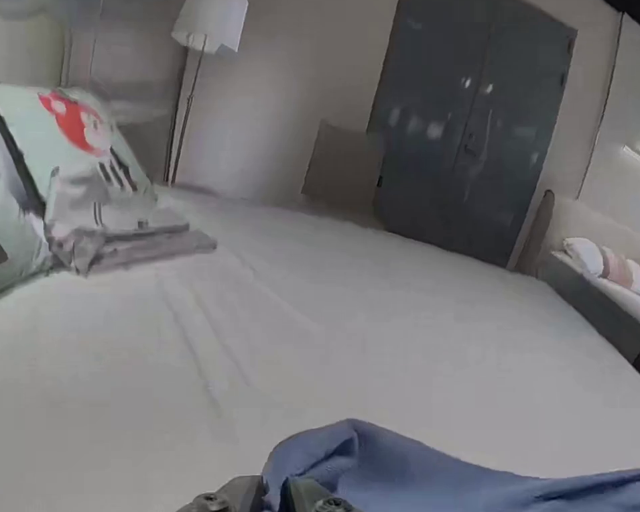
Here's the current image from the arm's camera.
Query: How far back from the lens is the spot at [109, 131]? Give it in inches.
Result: Looks like 35.0 inches.
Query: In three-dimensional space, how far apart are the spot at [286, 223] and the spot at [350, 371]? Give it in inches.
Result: Around 27.2 inches.
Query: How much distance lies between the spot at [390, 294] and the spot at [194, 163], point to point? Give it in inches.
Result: The distance is about 91.4 inches.
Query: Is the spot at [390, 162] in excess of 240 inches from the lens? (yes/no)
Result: No
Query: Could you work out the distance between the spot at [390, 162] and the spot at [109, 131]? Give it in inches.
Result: It's about 86.6 inches.
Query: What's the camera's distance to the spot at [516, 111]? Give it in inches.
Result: Looks like 104.0 inches.
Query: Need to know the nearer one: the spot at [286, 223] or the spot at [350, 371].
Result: The nearer one is the spot at [350, 371].
